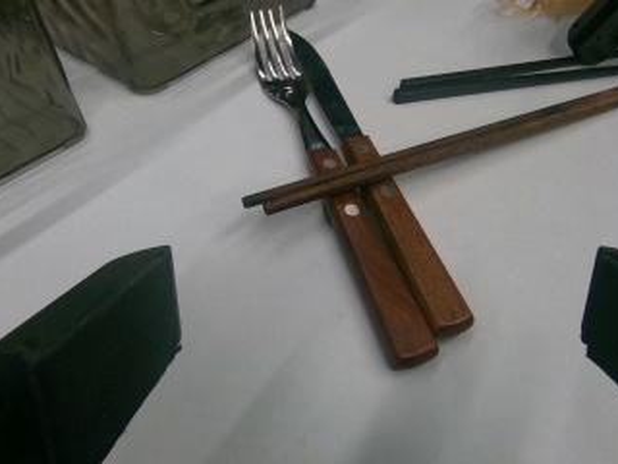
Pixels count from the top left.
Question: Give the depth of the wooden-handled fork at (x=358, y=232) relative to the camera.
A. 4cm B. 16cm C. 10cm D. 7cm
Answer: B.

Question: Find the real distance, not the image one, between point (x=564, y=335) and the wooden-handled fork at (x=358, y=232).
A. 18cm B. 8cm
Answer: B.

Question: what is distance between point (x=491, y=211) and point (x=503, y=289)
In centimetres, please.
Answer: 4cm

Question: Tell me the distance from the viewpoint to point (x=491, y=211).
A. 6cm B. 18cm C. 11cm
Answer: B.

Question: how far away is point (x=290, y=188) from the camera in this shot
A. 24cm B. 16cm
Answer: B.

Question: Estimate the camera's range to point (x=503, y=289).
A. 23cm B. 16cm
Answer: B.

